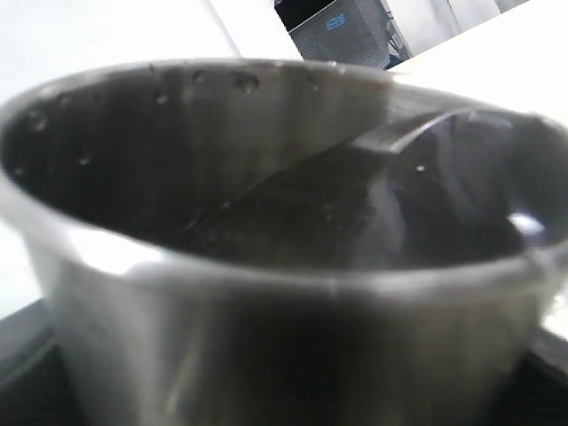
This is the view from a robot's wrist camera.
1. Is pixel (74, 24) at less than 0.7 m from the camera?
yes
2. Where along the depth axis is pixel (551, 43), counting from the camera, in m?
0.560 m
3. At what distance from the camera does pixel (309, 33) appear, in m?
1.713 m
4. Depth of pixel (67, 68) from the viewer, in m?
0.480 m
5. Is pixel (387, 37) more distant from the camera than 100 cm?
yes
